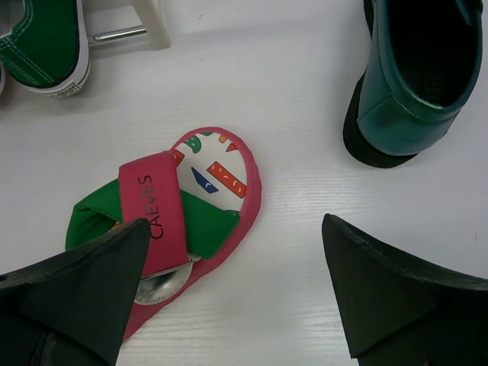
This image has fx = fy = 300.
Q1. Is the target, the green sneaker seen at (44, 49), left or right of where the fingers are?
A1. left

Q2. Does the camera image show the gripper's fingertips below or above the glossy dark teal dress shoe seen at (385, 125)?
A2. below

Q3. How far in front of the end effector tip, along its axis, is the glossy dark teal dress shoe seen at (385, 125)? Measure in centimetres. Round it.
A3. 11

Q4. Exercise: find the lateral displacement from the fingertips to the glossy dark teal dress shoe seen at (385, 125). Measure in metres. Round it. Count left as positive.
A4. -0.12

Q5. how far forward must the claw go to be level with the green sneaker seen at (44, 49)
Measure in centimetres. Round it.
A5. 16

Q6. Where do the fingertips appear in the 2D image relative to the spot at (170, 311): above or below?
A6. above

